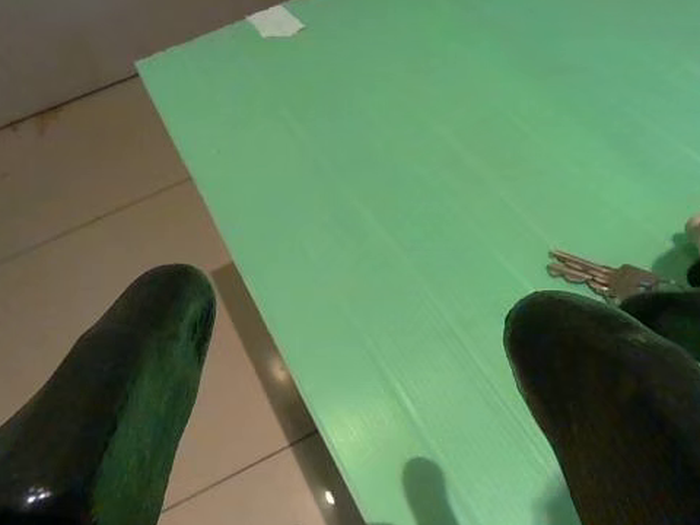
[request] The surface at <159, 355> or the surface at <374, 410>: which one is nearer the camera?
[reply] the surface at <159, 355>
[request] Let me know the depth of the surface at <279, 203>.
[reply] 341mm
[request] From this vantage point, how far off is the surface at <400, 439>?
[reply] 251mm
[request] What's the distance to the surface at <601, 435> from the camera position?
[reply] 75mm
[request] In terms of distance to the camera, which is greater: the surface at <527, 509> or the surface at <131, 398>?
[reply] the surface at <527, 509>
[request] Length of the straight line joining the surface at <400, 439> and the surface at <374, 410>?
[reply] 17mm
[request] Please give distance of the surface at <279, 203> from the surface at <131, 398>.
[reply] 282mm
